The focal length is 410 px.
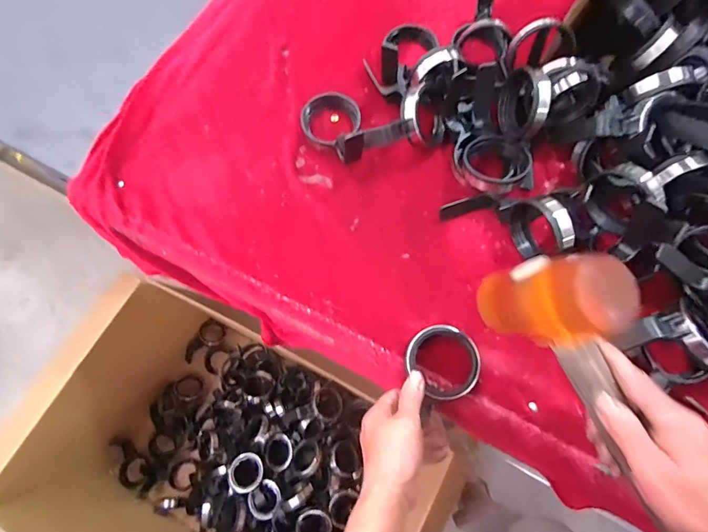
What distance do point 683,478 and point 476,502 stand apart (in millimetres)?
822

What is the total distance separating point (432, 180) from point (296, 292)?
0.21 metres

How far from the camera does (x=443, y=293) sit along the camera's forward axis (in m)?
0.45

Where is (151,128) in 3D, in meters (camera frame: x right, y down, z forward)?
(-0.256, -0.173, 0.516)

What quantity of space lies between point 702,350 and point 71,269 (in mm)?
1461

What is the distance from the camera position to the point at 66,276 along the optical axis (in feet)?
4.03

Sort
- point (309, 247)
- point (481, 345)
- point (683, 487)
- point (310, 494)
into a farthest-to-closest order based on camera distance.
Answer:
point (310, 494) → point (309, 247) → point (481, 345) → point (683, 487)

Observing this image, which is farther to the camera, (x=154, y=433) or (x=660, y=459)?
(x=154, y=433)

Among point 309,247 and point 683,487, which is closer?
point 683,487

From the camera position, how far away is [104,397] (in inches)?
36.92

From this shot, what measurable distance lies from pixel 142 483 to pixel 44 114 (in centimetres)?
98.3

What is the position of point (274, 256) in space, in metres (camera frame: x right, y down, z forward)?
(-0.090, -0.011, 0.463)

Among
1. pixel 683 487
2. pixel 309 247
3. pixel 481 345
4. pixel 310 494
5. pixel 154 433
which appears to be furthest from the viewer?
pixel 154 433

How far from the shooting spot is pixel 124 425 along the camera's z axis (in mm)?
992

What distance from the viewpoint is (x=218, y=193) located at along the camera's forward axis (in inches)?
19.23

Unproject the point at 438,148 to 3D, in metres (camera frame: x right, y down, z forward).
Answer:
(0.104, -0.143, 0.501)

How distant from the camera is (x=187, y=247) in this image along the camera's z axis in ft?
1.54

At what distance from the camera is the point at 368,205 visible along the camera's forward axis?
482 millimetres

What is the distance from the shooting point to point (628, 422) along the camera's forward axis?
283mm

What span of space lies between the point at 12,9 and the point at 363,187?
106.8 cm

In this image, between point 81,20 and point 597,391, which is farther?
point 81,20

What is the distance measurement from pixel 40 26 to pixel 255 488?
1211mm

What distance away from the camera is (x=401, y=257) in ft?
1.51
